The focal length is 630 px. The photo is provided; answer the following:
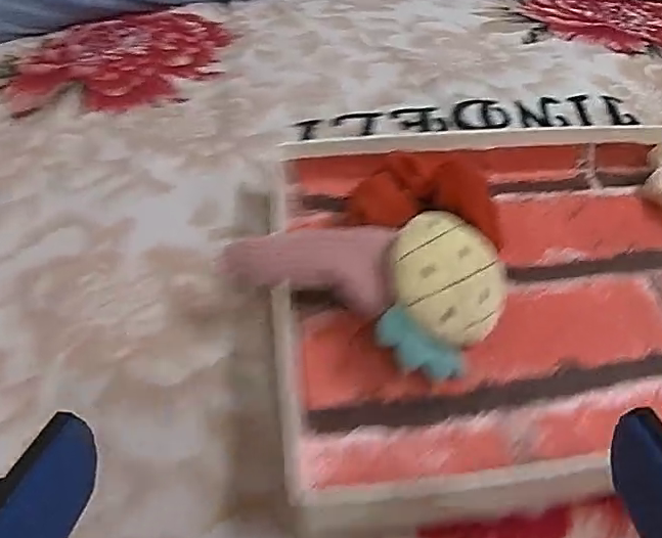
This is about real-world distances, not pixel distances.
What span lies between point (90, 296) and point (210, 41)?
39.9cm

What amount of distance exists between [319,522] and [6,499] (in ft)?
0.505

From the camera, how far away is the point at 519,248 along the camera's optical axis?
0.353m

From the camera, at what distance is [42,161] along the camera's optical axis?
1.493 ft

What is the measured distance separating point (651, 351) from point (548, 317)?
5.7 centimetres

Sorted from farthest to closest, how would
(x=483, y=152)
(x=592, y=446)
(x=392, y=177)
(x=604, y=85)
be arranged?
(x=604, y=85) → (x=483, y=152) → (x=392, y=177) → (x=592, y=446)

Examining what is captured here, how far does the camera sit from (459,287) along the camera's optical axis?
276mm

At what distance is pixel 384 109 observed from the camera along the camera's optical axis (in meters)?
0.487

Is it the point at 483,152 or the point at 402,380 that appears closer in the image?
the point at 402,380

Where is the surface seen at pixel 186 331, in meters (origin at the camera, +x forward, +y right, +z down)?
(0.316, -0.073, 0.032)

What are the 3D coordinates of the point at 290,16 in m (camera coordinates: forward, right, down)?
(0.664, -0.047, -0.280)

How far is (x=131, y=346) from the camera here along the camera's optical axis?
30.3 centimetres

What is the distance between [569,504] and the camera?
0.234 metres

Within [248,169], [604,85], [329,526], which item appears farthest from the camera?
[604,85]

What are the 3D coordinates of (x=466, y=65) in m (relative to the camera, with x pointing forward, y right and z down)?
(0.541, 0.121, -0.183)

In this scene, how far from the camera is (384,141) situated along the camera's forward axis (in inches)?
15.31

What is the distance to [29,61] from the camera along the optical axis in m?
0.636

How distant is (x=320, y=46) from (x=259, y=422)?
0.425 metres

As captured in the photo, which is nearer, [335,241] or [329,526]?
[329,526]

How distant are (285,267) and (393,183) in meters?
0.091

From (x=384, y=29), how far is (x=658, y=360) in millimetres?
461

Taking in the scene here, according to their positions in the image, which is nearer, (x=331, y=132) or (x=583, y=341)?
(x=583, y=341)

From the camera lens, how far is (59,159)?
0.453 m
